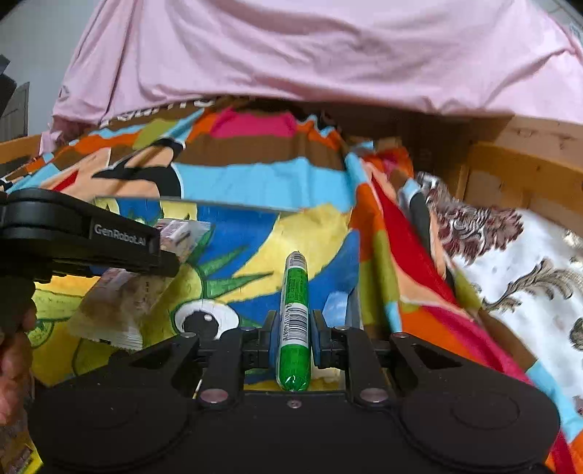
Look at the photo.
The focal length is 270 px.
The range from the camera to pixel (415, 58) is 0.366 m.
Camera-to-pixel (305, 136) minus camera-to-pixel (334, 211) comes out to 0.116 m.
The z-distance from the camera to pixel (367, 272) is 0.223 m.
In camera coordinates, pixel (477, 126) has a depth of 0.409 m.
